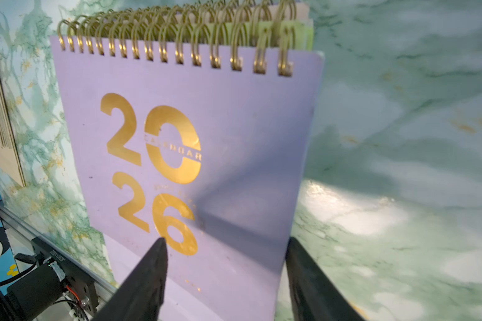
Along the hand's own axes, what displacement gets it to the lavender cover at pixel <249, 112>? 10 mm to the right, 60 mm up and 8 mm forward
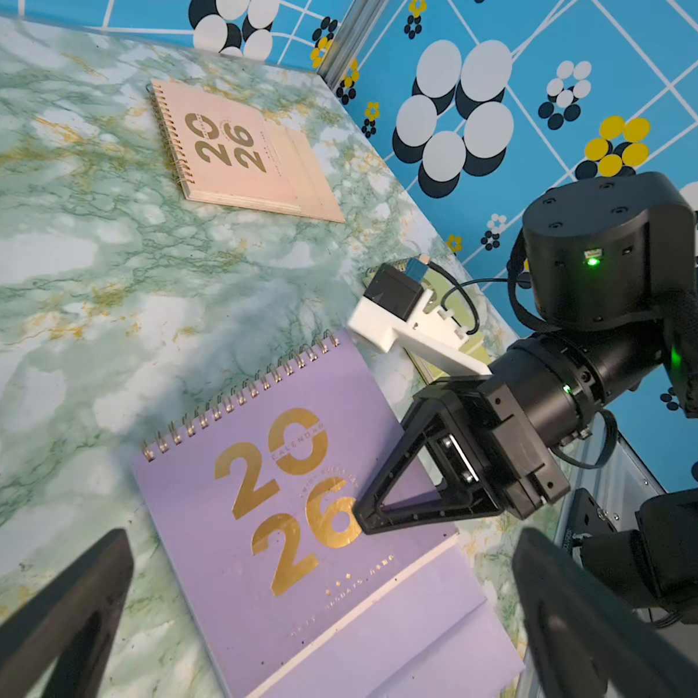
Along the hand's own axes, what displacement gets it to the lavender calendar at pixel <298, 590>? 9 mm to the left, 133 mm down and 70 mm forward
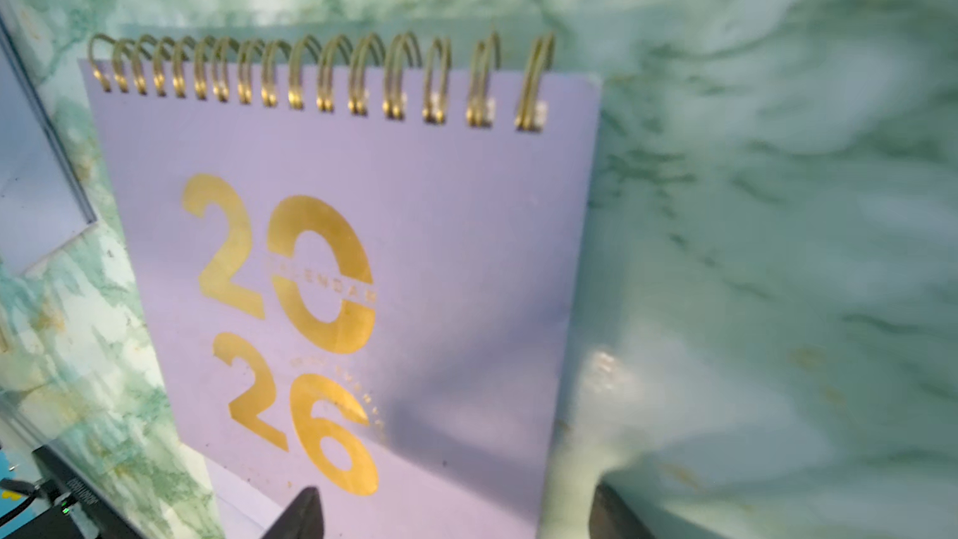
Along the hand's own axes, what displacement gets it to the lavender calendar at pixel <356, 254>? 21 mm to the left, 47 mm up and 27 mm forward
